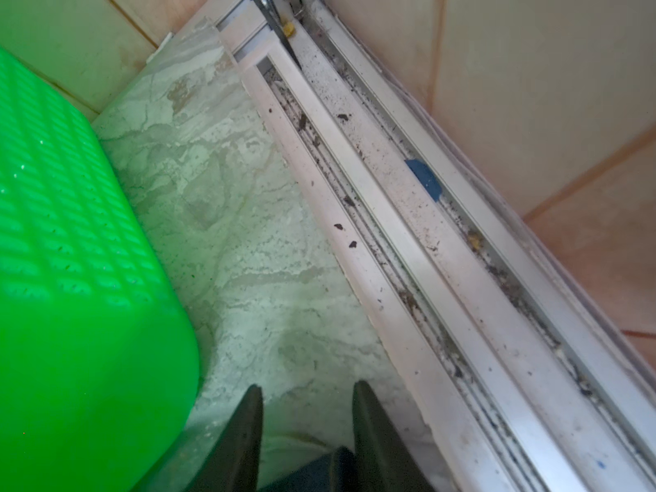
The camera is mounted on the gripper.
Query: What's the distance from my viewpoint to the basket @ (38, 340)?
Result: 5.6 cm
Query: In this picture, how far from the camera is pixel (343, 125)?
Result: 16.8 cm
Query: How much farther from the viewer is pixel (73, 48) than pixel (238, 112)?
Result: 2.4 cm
Query: Please tell me whether pixel (576, 282) or pixel (334, 309) is farther from the camera.
Result: Pixel (576, 282)
Query: In this picture, how far from the camera is pixel (495, 114)?
Result: 11.2 cm
Query: Compute the norm of the vector from pixel (401, 222) to pixel (73, 48).
Result: 22.4 cm
